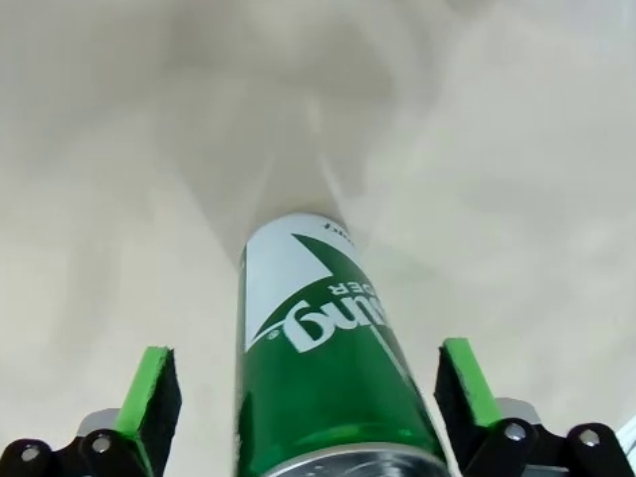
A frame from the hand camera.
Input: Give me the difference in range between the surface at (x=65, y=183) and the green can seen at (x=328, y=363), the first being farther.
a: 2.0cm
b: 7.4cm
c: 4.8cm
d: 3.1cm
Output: b
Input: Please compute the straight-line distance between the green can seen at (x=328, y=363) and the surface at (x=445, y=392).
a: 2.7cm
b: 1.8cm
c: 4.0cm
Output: c
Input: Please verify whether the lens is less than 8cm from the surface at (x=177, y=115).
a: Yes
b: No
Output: b
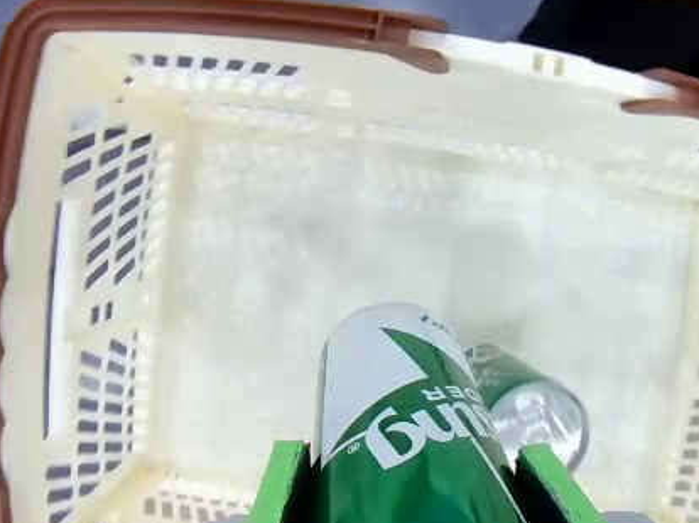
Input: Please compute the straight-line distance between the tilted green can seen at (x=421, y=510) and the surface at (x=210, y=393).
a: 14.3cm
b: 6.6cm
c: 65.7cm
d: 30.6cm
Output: d
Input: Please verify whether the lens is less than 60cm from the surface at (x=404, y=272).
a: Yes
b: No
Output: a
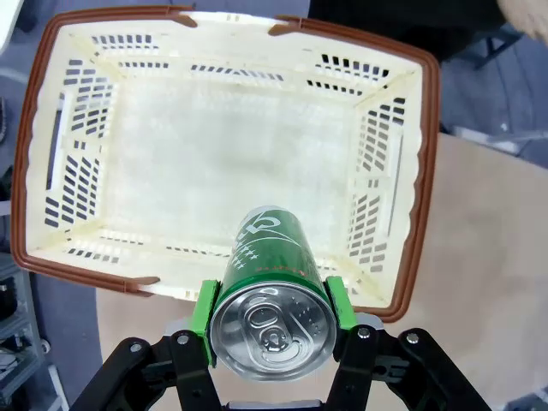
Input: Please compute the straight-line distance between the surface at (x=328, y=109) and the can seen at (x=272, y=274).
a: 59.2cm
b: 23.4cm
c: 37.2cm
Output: c
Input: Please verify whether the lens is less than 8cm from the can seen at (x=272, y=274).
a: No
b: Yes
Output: a
